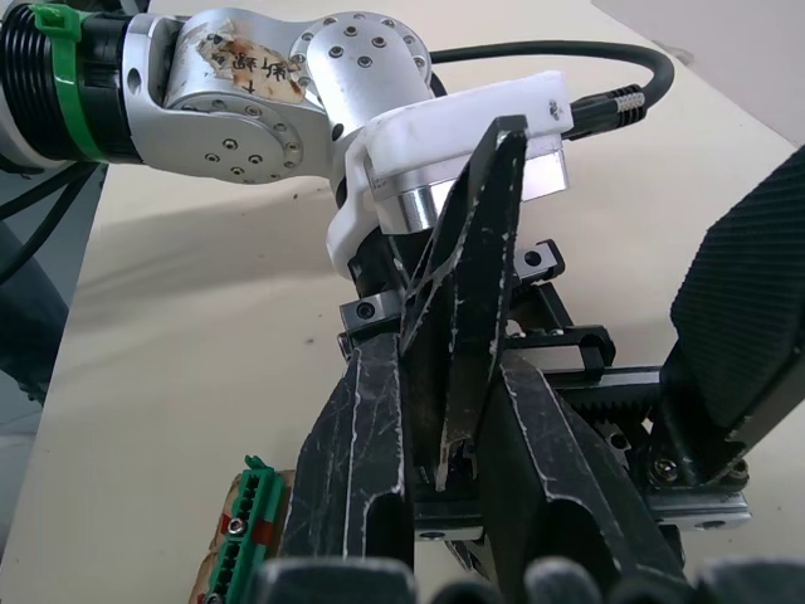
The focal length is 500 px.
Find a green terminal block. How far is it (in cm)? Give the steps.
Pixel: (255, 508)
Edges: (226, 528), (270, 541)
Size in pixels = sqrt((270 - 226)**2 + (541 - 528)**2) = 46 px
Actual size ~ 1.3 cm
Distance from the camera = focal length * actual size / size in pixels = 500 * 1.3 / 46 = 14.1 cm
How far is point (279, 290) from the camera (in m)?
0.227
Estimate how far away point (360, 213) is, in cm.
14.6
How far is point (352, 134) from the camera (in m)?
0.169
